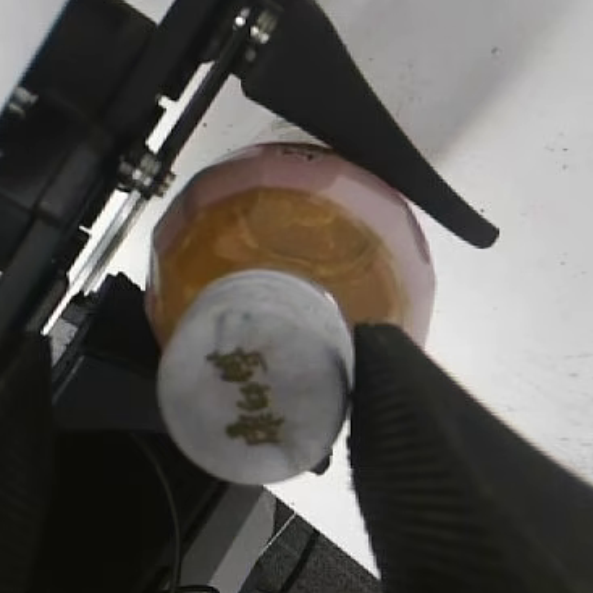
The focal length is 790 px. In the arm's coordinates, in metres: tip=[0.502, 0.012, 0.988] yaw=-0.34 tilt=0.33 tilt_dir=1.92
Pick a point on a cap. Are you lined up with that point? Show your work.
Cap: pixel (256, 375)
Spot straight below the gripper: (204, 385)
Error right in the picture ≈ 0.009 m
Error up in the picture ≈ 0.002 m
Picture right, in the arm's axes = (cos(yaw), sin(yaw)) = (cos(-0.34), sin(-0.34)) = (0.943, -0.333)
Picture up, in the arm's axes = (-sin(yaw), cos(yaw)) = (0.333, 0.943)
Move = error right × picture right + error up × picture up = 0.009 × (0.943, -0.333) + 0.002 × (0.333, 0.943) = (0.009, -0.001) m
Goal = tip + move = (0.502, 0.012) + (0.009, -0.001) = (0.511, 0.011) m
Length of the move = √(0.009² + (-0.001)²) = 0.009 m
Lined up (within 0.02 m)? 0.009 < 0.02, so yes
